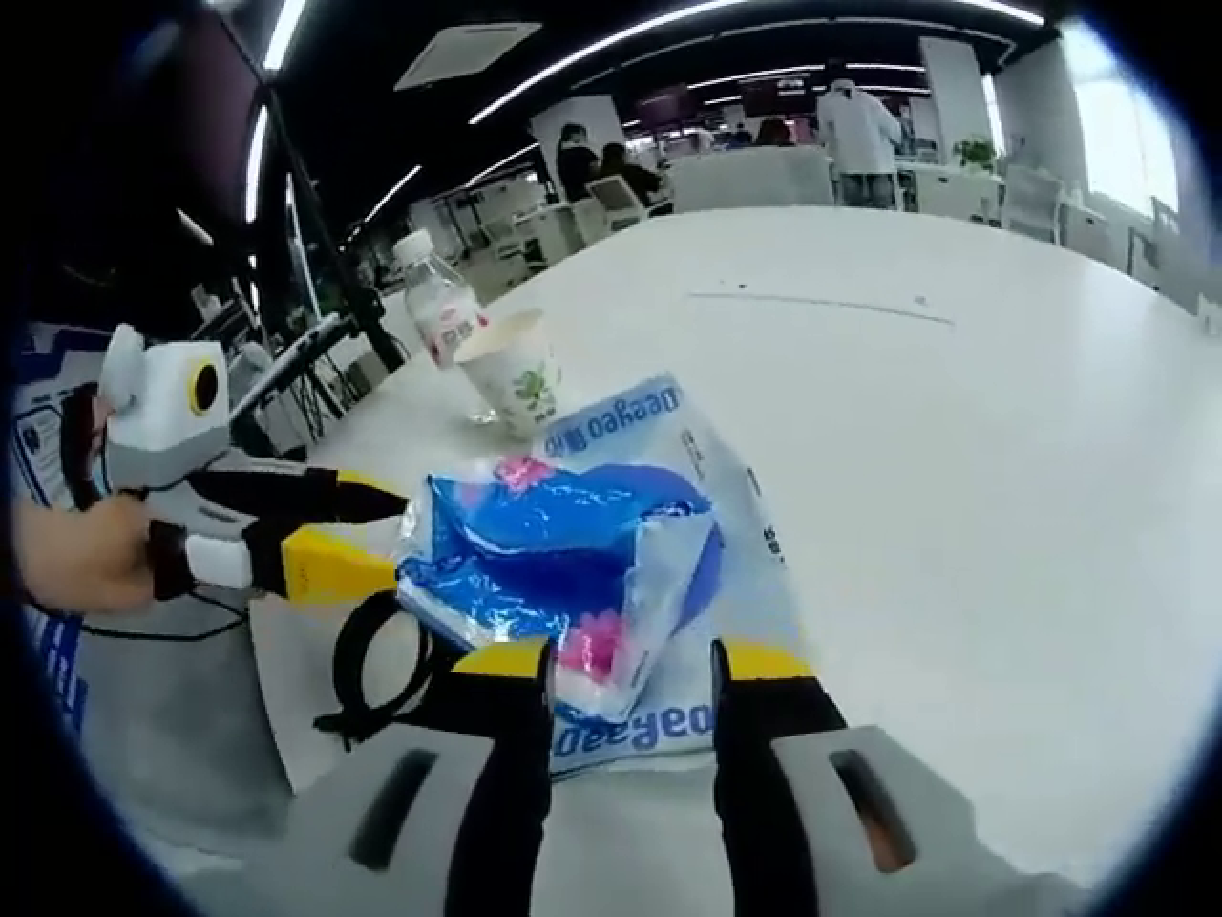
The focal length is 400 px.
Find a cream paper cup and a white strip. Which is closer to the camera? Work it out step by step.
Cream paper cup: pixel (506, 358), depth ≈ 24.4 cm
White strip: pixel (524, 151), depth ≈ 412.2 cm
Comparison: 24.4 < 412.2
Closer: cream paper cup
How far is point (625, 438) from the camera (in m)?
0.242
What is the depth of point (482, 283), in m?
4.404
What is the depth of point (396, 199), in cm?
374.0
